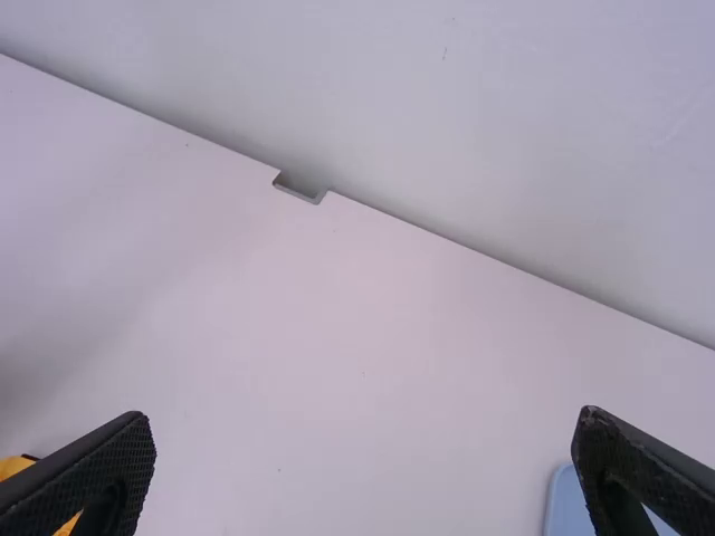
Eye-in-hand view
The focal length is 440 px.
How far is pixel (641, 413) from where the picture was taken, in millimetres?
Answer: 441
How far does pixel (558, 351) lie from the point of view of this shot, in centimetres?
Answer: 46.8
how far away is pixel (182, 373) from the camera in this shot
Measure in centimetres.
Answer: 38.8
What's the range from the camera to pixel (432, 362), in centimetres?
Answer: 43.6
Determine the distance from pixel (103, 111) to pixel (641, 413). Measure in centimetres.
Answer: 72.2
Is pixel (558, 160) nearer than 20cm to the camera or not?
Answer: no
